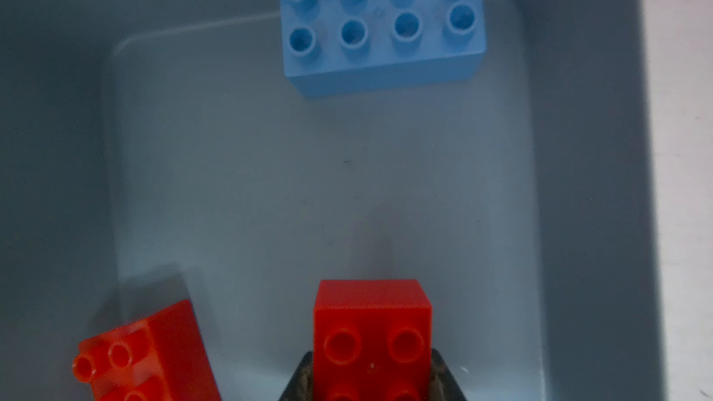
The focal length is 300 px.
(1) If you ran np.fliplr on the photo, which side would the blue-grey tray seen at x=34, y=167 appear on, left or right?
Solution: right
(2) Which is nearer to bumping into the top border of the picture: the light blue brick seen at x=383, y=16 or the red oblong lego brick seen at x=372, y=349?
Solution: the light blue brick
